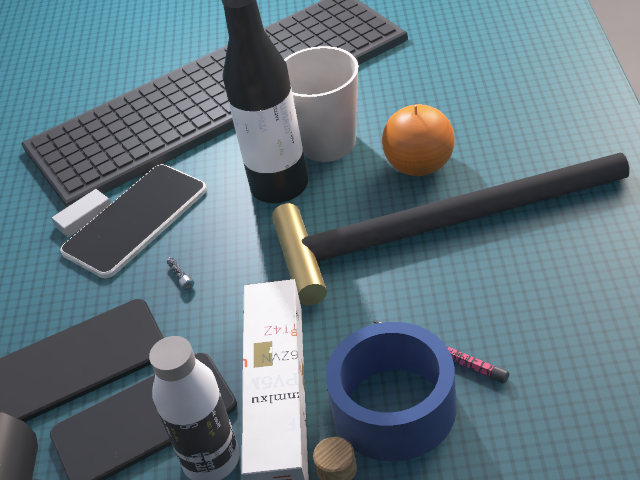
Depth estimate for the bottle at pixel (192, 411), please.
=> 697 mm
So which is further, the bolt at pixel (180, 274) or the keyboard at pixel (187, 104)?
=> The keyboard
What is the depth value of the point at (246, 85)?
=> 880 mm
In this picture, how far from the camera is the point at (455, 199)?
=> 911 mm
